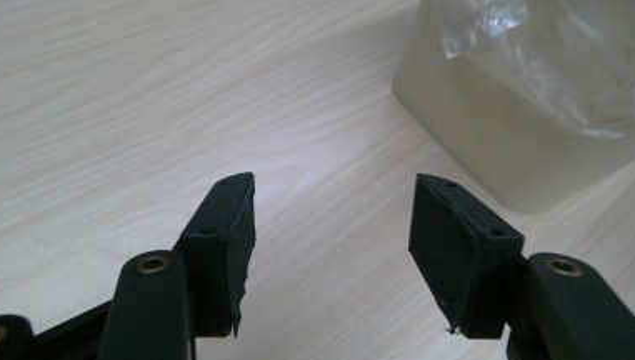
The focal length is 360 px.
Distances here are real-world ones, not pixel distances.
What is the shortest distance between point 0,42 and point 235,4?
173 millimetres

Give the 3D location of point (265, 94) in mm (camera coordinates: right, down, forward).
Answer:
(-36, -60, 254)

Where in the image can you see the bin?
(500, 127)

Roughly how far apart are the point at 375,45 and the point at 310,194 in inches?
6.05

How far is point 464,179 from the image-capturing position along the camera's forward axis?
9.39 inches

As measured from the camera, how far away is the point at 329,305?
0.601 feet

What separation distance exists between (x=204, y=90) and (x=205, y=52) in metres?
0.040

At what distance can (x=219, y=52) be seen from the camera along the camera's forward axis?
0.887 ft

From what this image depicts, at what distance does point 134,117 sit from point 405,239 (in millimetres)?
185

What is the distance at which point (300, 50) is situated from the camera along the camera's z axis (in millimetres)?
283

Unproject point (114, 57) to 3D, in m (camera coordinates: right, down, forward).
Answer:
(-0.146, -0.088, 0.253)

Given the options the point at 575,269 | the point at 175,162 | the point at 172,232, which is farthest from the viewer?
the point at 175,162

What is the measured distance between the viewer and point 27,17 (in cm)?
26.3

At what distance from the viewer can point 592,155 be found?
6.80 inches

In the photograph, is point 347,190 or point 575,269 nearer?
point 575,269

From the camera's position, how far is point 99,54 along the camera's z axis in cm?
25.3

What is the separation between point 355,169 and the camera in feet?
0.755

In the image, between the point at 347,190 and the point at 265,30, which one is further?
the point at 265,30

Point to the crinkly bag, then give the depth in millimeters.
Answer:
(565, 52), 151 millimeters
